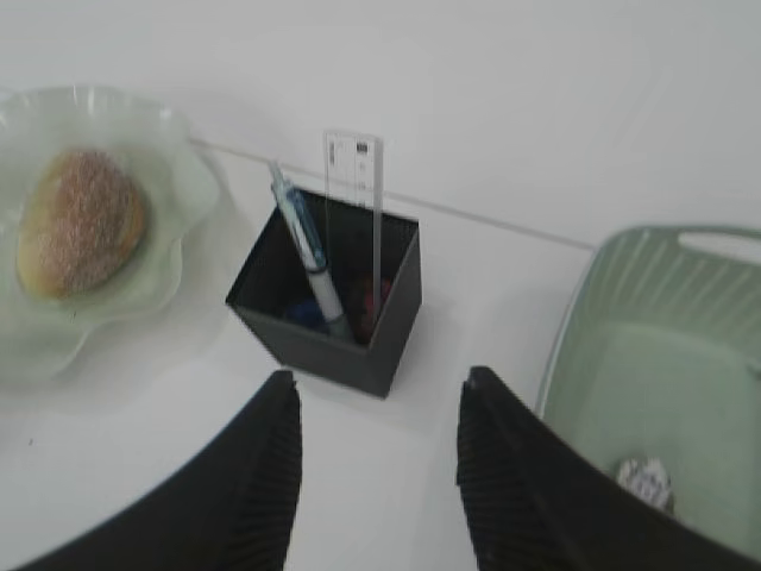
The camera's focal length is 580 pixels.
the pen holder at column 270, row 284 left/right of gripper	Left.
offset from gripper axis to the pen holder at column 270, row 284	Left: 5.3 cm and down: 6.5 cm.
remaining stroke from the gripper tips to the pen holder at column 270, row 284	17.8 cm.
